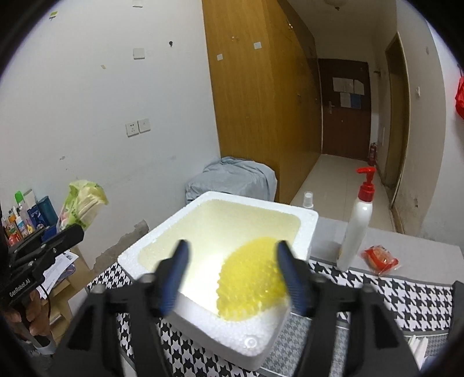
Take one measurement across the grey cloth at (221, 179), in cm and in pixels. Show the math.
Actual size ~ 68.1 cm
Endpoints: (191, 180), (275, 178)
Size in the image = sqrt((275 - 191)**2 + (180 - 178)**2) = 84 px
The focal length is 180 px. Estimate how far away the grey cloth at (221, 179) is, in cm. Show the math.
Depth = focal length * actual size / size in the image = 180 * 68.1 / 84 = 145.9 cm
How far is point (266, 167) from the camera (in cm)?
139.2
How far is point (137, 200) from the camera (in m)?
1.078
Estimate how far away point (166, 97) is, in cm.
105.7
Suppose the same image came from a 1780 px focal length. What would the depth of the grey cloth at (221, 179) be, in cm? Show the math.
Depth = focal length * actual size / size in the image = 1780 * 68.1 / 84 = 1443.1 cm
